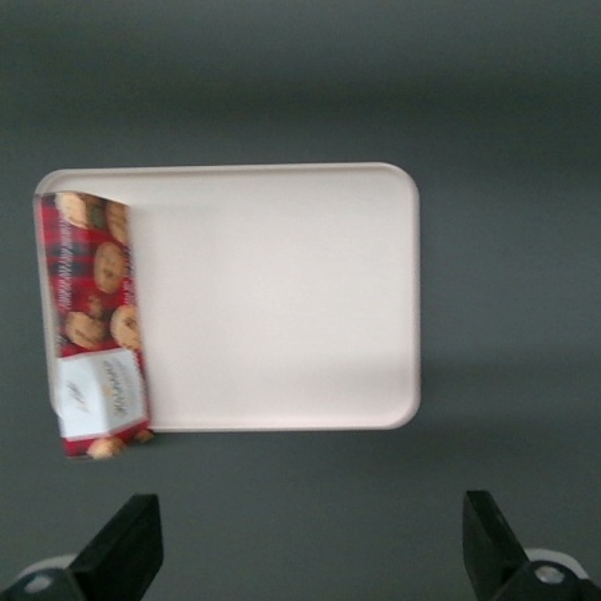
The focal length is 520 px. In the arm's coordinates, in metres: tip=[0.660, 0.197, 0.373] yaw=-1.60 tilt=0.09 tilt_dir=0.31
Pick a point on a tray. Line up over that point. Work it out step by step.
Tray: pixel (291, 296)
Going straight down, the gripper lands at: (341, 357)
Offset right in the image ~ -0.044 m
Offset up in the image ~ 0.056 m
Image right, in the arm's axes = (cos(yaw), sin(yaw)) = (cos(-1.60), sin(-1.60)) = (-0.029, -1.000)
Image up, in the arm's axes = (-sin(yaw), cos(yaw)) = (1.000, -0.029)
Move = offset right * image right + offset up * image up = -0.044 * (-0.029, -1.000) + 0.056 * (1.000, -0.029) = (0.057, 0.042) m
New position = tip + move = (0.660, 0.197) + (0.057, 0.042) = (0.717, 0.239) m
Distance to move = sqrt(0.057**2 + 0.042**2) = 0.071 m
Lined up to begin with (within 0.02 m)? 0.071 >= 0.02, so no
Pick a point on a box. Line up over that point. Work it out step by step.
Box: pixel (95, 323)
Going straight down, the gripper lands at: (341, 357)
Offset right in the image ~ -0.193 m
Offset up in the image ~ 0.037 m
Image right, in the arm's axes = (cos(yaw), sin(yaw)) = (cos(-1.60), sin(-1.60)) = (-0.029, -1.000)
Image up, in the arm's axes = (-sin(yaw), cos(yaw)) = (1.000, -0.029)
Move = offset right * image right + offset up * image up = -0.193 * (-0.029, -1.000) + 0.037 * (1.000, -0.029) = (0.043, 0.192) m
New position = tip + move = (0.660, 0.197) + (0.043, 0.192) = (0.703, 0.389) m
Distance to move = sqrt(0.043**2 + 0.192**2) = 0.197 m
Lined up to begin with (within 0.02 m)? 0.197 >= 0.02, so no
